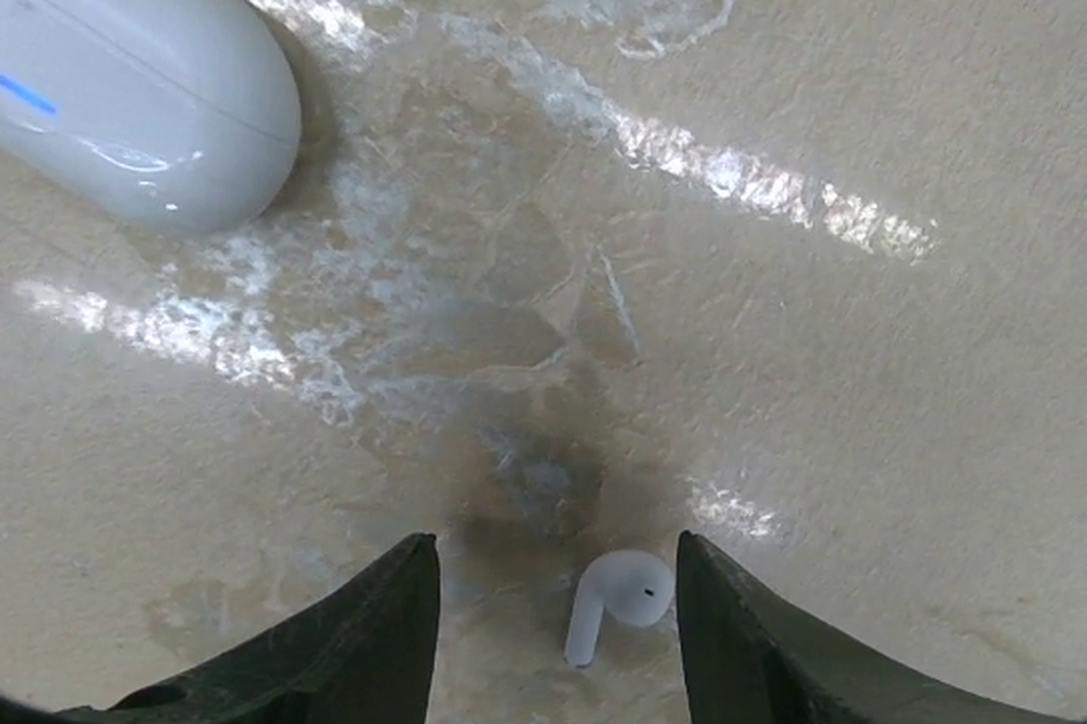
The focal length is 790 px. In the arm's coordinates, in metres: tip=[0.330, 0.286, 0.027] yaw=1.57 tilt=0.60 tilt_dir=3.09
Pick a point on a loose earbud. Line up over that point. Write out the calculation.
Loose earbud: at (619, 601)
Where the gripper would land: (555, 521)
Offset right in the picture ≈ 0.014 m
Offset up in the picture ≈ -0.019 m
Picture right, in the arm's axes = (cos(yaw), sin(yaw)) = (cos(1.57), sin(1.57)) = (0.001, 1.000)
Picture up, in the arm's axes = (-sin(yaw), cos(yaw)) = (-1.000, 0.001)
Move = offset right × picture right + offset up × picture up = 0.014 × (0.001, 1.000) + (-0.019) × (-1.000, 0.001) = (0.019, 0.014) m
Target = tip + move = (0.330, 0.286) + (0.019, 0.014) = (0.349, 0.300) m
Distance to move = √(0.019² + 0.014²) = 0.024 m
Already lined up (within 0.02 m)? 0.024 ≥ 0.02, so no
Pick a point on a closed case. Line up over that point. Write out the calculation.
Closed case: at (111, 85)
Where the gripper would land: (555, 521)
Offset right in the picture ≈ -0.064 m
Offset up in the picture ≈ 0.078 m
Picture right, in the arm's axes = (cos(yaw), sin(yaw)) = (cos(1.57), sin(1.57)) = (0.001, 1.000)
Picture up, in the arm's axes = (-sin(yaw), cos(yaw)) = (-1.000, 0.001)
Move = offset right × picture right + offset up × picture up = -0.064 × (0.001, 1.000) + 0.078 × (-1.000, 0.001) = (-0.078, -0.064) m
Target = tip + move = (0.330, 0.286) + (-0.078, -0.064) = (0.252, 0.222) m
Distance to move = √((-0.078)² + (-0.064)²) = 0.101 m
Already lined up (within 0.02 m)? 0.101 ≥ 0.02, so no
